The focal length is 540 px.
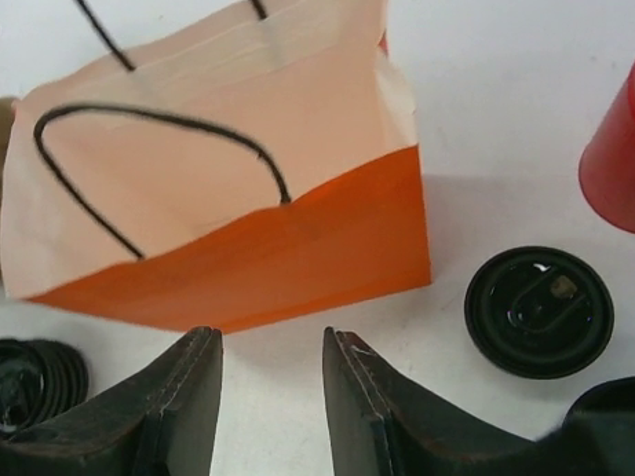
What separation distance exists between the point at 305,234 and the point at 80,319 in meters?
0.366

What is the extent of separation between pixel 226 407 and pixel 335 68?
1.034 ft

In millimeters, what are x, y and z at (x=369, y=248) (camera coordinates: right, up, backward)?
(31, -6, -327)

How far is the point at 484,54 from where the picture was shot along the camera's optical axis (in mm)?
532

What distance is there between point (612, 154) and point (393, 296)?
0.650ft

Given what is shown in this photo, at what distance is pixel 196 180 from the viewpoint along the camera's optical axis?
386mm

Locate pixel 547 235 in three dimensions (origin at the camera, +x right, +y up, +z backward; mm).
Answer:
(193, 2, -472)

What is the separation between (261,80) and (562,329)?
9.43 inches

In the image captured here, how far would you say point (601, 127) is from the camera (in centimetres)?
42.2

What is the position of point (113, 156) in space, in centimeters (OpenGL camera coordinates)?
(-13.0, 5.2, -33.7)

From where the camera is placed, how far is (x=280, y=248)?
0.280 m

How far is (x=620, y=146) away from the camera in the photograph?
38.5 cm

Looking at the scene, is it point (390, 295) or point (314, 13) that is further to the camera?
point (390, 295)

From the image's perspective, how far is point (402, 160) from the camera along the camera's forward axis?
0.235 meters

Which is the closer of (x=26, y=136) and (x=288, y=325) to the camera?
(x=26, y=136)

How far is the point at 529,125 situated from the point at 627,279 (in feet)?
0.509

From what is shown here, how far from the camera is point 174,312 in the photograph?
1.141 feet

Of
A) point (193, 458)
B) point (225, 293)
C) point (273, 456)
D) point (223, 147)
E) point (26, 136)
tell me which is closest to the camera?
point (193, 458)

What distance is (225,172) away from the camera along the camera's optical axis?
38.7 cm

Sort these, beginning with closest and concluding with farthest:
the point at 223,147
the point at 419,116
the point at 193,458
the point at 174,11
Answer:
the point at 193,458 < the point at 223,147 < the point at 419,116 < the point at 174,11

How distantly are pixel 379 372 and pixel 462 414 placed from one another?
0.023 metres

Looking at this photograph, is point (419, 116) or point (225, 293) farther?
point (419, 116)

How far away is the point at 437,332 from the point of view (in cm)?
46.6
